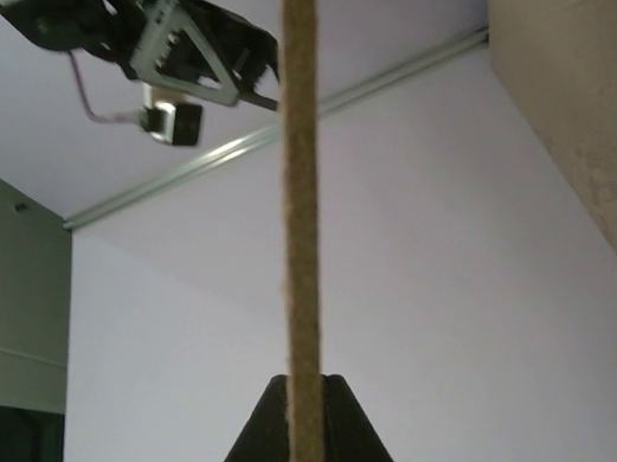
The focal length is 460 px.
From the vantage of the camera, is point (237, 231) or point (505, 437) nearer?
point (505, 437)

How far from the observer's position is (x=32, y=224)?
6.573 feet

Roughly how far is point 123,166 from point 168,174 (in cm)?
8.9

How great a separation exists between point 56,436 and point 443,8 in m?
2.239

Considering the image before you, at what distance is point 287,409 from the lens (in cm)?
7.6

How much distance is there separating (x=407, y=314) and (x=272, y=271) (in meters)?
0.239

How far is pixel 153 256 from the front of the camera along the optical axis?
0.905 metres

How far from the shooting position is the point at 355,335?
0.704 m

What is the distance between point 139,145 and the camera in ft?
2.918

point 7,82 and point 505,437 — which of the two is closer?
point 505,437

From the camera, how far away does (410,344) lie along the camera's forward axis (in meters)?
0.671

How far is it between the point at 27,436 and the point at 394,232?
1.984 metres

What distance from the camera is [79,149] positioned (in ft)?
2.856

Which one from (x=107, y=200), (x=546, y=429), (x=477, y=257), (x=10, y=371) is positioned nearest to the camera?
(x=546, y=429)

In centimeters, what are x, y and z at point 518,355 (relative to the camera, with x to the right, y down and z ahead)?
(28.1, 16.7, 61.5)

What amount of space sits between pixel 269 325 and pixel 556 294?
425 mm

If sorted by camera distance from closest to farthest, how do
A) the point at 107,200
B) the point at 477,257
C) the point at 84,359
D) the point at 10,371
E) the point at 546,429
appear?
1. the point at 546,429
2. the point at 477,257
3. the point at 84,359
4. the point at 107,200
5. the point at 10,371

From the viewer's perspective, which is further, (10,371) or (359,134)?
(10,371)

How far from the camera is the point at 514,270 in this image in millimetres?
669

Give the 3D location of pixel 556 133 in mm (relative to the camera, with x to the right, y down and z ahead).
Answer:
(356, -140, 667)

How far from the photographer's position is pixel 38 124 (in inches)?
31.78

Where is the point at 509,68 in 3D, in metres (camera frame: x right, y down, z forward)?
(0.323, -0.261, 0.746)

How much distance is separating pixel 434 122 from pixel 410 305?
0.344m
